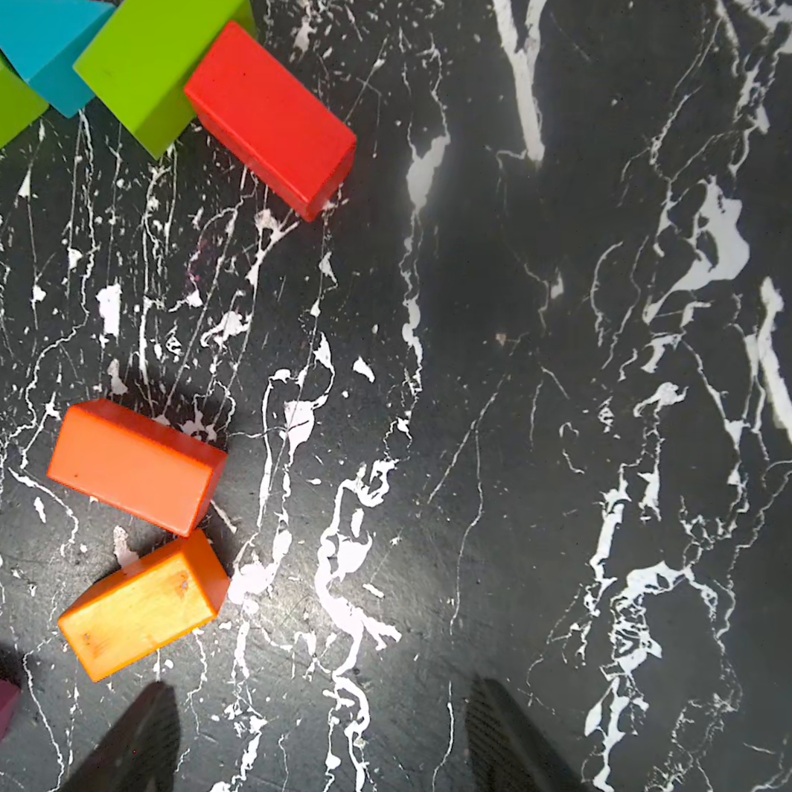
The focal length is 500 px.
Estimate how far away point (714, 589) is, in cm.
22.7
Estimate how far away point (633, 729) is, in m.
0.236
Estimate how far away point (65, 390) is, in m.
0.219
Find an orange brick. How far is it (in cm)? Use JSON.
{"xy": [161, 597], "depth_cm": 19.8}
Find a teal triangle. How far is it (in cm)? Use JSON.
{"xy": [36, 23], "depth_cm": 17.2}
